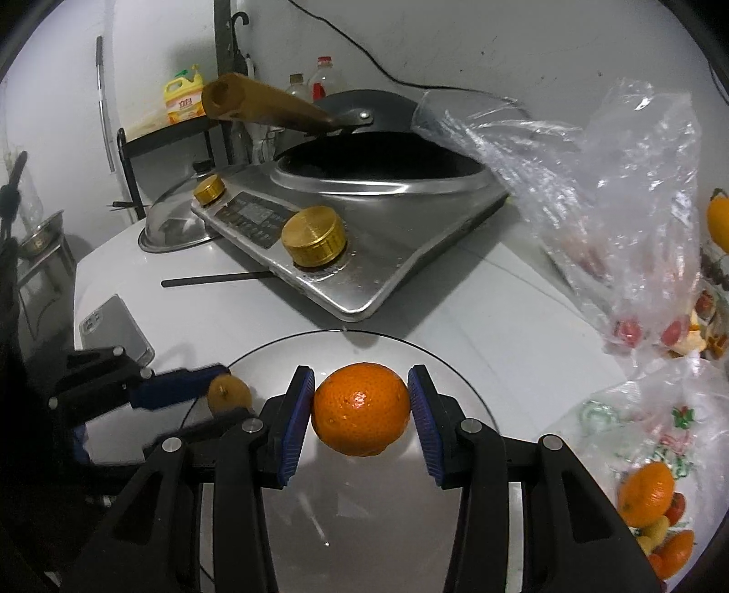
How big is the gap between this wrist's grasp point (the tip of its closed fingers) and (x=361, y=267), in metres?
0.066

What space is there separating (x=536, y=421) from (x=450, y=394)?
0.075 metres

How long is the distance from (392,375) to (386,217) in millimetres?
128

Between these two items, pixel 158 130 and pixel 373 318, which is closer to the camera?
pixel 373 318

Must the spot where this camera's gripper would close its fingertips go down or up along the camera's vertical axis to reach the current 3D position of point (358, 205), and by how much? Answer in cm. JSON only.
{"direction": "up", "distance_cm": 11.1}

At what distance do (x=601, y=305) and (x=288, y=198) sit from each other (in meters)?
0.327

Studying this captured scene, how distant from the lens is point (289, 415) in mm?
85

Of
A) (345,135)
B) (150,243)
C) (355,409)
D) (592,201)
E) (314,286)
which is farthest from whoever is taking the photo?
(150,243)

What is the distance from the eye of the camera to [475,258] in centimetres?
29.9

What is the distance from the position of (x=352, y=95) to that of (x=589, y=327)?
0.420 metres

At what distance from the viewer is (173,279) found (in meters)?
0.291

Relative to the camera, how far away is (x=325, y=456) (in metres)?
0.141

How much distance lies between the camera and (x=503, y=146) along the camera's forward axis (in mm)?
262

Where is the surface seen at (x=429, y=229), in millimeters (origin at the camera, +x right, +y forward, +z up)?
(48, 186, 48)

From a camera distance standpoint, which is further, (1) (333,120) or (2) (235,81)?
(1) (333,120)

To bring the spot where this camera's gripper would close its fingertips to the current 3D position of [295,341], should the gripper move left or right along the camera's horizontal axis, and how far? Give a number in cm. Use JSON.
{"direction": "left", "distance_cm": 4.3}

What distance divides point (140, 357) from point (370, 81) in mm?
668

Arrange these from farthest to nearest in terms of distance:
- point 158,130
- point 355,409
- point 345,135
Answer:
1. point 158,130
2. point 345,135
3. point 355,409

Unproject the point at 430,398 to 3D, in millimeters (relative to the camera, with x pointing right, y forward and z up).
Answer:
(25, 93, -36)

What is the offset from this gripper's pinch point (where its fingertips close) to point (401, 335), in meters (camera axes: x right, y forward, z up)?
(0.031, 0.090, 0.007)

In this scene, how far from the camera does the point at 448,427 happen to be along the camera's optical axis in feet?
0.255

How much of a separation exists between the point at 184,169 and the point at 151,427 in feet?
3.443

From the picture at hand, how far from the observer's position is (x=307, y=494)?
0.123 metres

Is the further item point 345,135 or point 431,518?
point 345,135

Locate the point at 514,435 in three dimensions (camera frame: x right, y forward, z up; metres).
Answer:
(0.100, 0.146, -0.089)

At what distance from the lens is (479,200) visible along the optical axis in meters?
0.229

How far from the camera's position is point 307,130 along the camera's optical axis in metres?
0.247
